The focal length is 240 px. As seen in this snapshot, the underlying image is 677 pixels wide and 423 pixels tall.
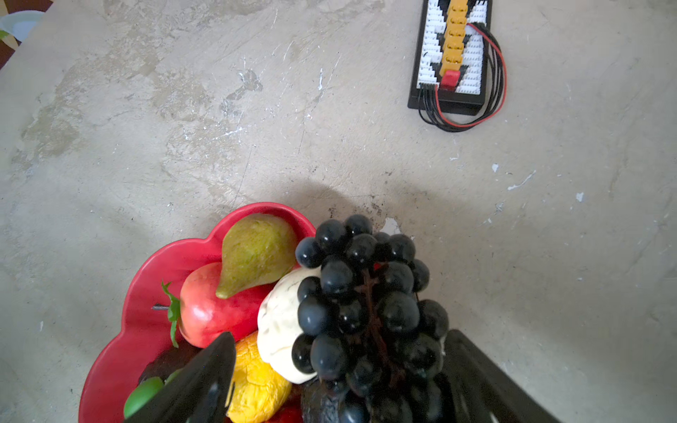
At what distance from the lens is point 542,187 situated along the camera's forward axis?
21.4 cm

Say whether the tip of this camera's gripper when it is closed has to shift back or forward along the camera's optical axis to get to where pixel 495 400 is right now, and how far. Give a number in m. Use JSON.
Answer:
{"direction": "back", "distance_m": 0.030}

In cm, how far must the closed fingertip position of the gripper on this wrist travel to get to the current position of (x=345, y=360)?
1.9

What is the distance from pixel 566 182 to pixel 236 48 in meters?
0.371

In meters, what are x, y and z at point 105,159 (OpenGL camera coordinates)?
(-0.268, 0.056, -0.275)

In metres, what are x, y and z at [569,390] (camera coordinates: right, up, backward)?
(0.176, -0.128, -0.180)

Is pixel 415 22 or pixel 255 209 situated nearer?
pixel 255 209

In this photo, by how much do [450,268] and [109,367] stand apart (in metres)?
0.275

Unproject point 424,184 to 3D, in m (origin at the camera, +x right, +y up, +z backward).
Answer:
(0.082, 0.023, -0.226)

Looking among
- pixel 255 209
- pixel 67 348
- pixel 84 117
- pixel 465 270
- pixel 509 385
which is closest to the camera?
pixel 509 385

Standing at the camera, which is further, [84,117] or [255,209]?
[84,117]

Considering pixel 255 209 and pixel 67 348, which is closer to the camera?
pixel 255 209

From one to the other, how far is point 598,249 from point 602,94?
141 millimetres

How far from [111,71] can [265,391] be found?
39.6 centimetres

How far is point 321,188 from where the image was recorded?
9.33 inches

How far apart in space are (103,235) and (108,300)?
0.065 m

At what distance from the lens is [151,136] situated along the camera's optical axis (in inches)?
10.79

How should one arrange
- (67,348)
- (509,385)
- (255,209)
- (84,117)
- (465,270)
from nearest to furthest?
(509,385), (255,209), (465,270), (67,348), (84,117)

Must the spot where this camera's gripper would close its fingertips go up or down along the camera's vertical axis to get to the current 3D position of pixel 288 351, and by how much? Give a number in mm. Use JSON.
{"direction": "down", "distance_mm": 30}

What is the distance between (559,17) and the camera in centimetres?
25.0

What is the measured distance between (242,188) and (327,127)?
107mm

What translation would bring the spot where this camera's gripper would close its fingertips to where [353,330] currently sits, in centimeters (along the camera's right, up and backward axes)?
(0.8, -0.3, -1.8)

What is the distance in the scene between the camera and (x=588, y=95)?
0.746ft

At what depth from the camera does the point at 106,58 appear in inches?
12.16

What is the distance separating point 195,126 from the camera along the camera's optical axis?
27.0cm

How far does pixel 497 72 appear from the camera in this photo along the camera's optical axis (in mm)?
221

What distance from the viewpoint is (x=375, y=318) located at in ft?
0.372
